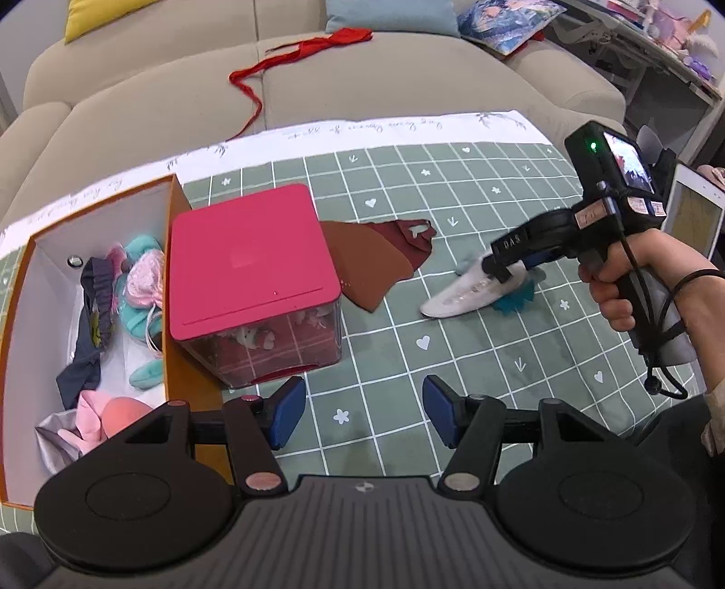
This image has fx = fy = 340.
- nearer the camera, the spot at pixel (239, 334) or the spot at pixel (229, 390): The spot at pixel (239, 334).
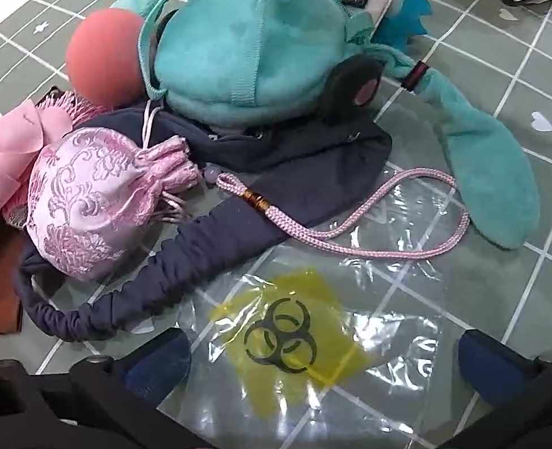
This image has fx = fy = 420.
- nearer the camera, the spot at pixel (346, 196) or the spot at pixel (203, 424): The spot at pixel (203, 424).
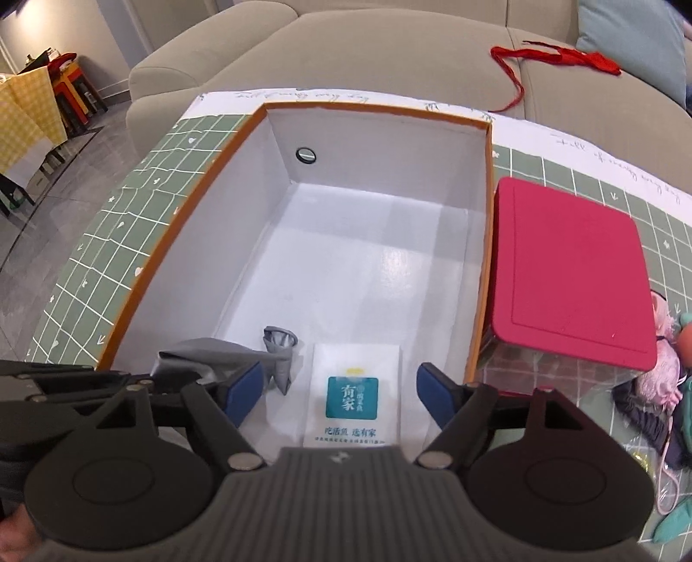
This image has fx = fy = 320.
- nearer the camera, the spot at pixel (378, 408) or the spot at pixel (267, 276): The spot at pixel (378, 408).
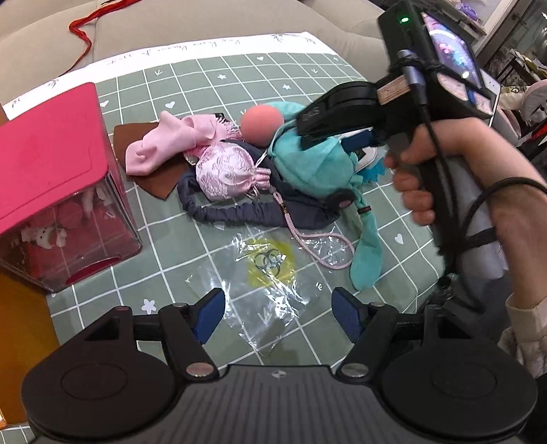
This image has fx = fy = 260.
- nearer the camera, the spot at pixel (479, 248) or the spot at pixel (370, 26): The spot at pixel (479, 248).
